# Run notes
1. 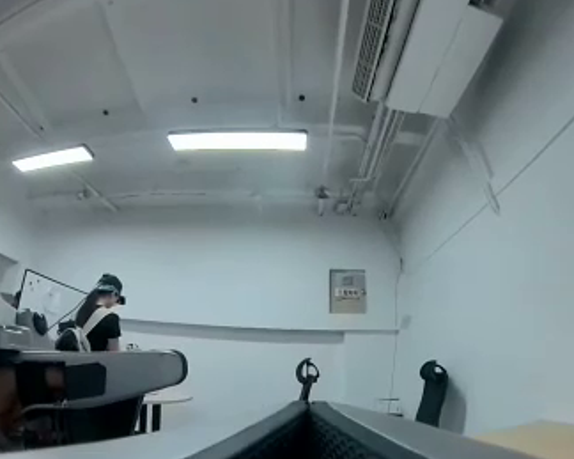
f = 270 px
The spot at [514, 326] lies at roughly 1.19 metres from the camera.
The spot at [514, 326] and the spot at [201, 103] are 3.23 metres apart.
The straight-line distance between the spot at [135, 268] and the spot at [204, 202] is 1.32 metres.
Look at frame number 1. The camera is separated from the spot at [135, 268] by 3.44 metres.
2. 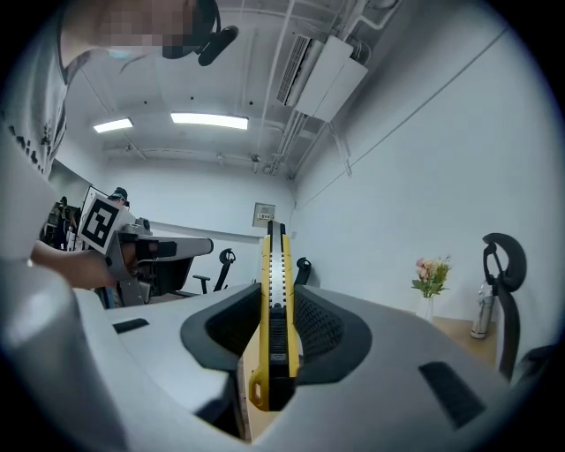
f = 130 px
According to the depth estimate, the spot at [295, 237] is 2.90 metres from the camera.
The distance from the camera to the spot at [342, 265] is 1.34 metres.
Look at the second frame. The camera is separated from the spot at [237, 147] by 2.64 metres.
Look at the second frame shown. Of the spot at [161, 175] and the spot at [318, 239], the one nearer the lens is the spot at [318, 239].
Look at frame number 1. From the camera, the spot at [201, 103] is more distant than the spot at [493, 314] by 1.23 metres.
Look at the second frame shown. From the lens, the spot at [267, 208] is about 3.02 metres away.
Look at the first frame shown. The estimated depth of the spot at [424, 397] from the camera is 1.81 metres.
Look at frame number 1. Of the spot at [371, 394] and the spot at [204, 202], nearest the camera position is the spot at [371, 394].
